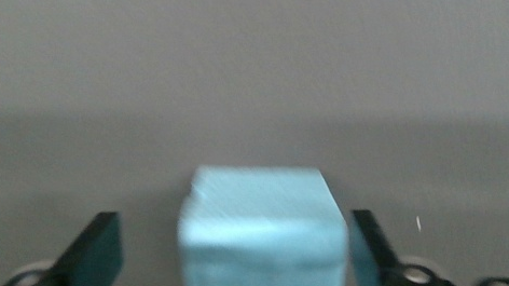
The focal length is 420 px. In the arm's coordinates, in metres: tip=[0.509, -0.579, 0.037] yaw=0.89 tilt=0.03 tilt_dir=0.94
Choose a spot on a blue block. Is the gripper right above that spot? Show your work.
Blue block: at (258, 252)
Spot straight below the gripper: (237, 240)
Error right in the picture ≈ 0.009 m
Error up in the picture ≈ -0.003 m
Picture right, in the arm's axes = (cos(yaw), sin(yaw)) = (cos(0.89), sin(0.89)) = (0.629, 0.777)
Picture up, in the arm's axes = (-sin(yaw), cos(yaw)) = (-0.777, 0.629)
Move = error right * picture right + error up * picture up = 0.009 * (0.629, 0.777) + (-0.003) * (-0.777, 0.629) = (0.008, 0.005) m
Target = tip + move = (0.509, -0.579) + (0.008, 0.005) = (0.517, -0.574) m
Length of the move = sqrt(0.008^2 + 0.005^2) = 0.009 m
Lined up (within 0.02 m)? 0.009 < 0.02, so yes
